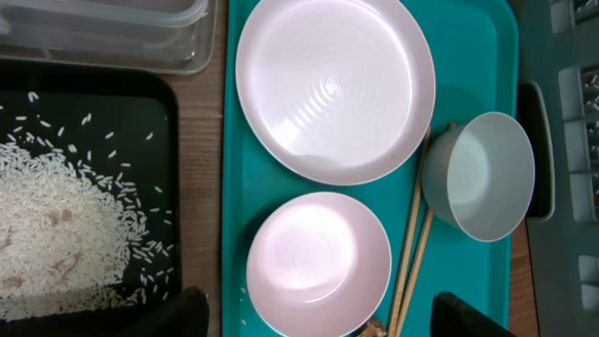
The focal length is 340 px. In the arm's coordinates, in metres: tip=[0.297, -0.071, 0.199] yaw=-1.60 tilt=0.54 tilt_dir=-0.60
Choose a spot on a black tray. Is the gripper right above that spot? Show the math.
Black tray: pixel (127, 97)
Spot straight below the gripper: (246, 222)
Offset right in the image ≈ -0.093 m
Offset up in the image ≈ 0.100 m
Image right, in the arm's axes = (cos(yaw), sin(yaw)) = (cos(-1.60), sin(-1.60)) = (-0.029, -1.000)
Image up, in the arm's axes = (-sin(yaw), cos(yaw)) = (1.000, -0.029)
Move = offset right * image right + offset up * image up = -0.093 * (-0.029, -1.000) + 0.100 * (1.000, -0.029) = (0.103, 0.090) m
Target = tip + move = (0.297, -0.071) + (0.103, 0.090) = (0.400, 0.019) m
Distance to move = sqrt(0.103^2 + 0.090^2) = 0.137 m
Lined up (within 0.02 m)? 0.137 >= 0.02, so no
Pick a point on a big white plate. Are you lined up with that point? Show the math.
Big white plate: pixel (335, 67)
Spot straight below the gripper: (246, 222)
Offset right in the image ≈ 0.077 m
Offset up in the image ≈ 0.140 m
Image right, in the arm's axes = (cos(yaw), sin(yaw)) = (cos(-1.60), sin(-1.60)) = (-0.029, -1.000)
Image up, in the arm's axes = (-sin(yaw), cos(yaw)) = (1.000, -0.029)
Move = offset right * image right + offset up * image up = 0.077 * (-0.029, -1.000) + 0.140 * (1.000, -0.029) = (0.138, -0.081) m
Target = tip + move = (0.297, -0.071) + (0.138, -0.081) = (0.435, -0.152) m
Distance to move = sqrt(0.138^2 + (-0.081)^2) = 0.160 m
Lined up (within 0.02 m)? 0.160 >= 0.02, so no
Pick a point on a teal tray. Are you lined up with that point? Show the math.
Teal tray: pixel (469, 26)
Spot straight below the gripper: (246, 222)
Offset right in the image ≈ 0.230 m
Offset up in the image ≈ 0.204 m
Image right, in the arm's axes = (cos(yaw), sin(yaw)) = (cos(-1.60), sin(-1.60)) = (-0.029, -1.000)
Image up, in the arm's axes = (-sin(yaw), cos(yaw)) = (1.000, -0.029)
Move = offset right * image right + offset up * image up = 0.230 * (-0.029, -1.000) + 0.204 * (1.000, -0.029) = (0.197, -0.236) m
Target = tip + move = (0.297, -0.071) + (0.197, -0.236) = (0.494, -0.307) m
Distance to move = sqrt(0.197^2 + (-0.236)^2) = 0.307 m
Lined up (within 0.02 m)? 0.307 >= 0.02, so no
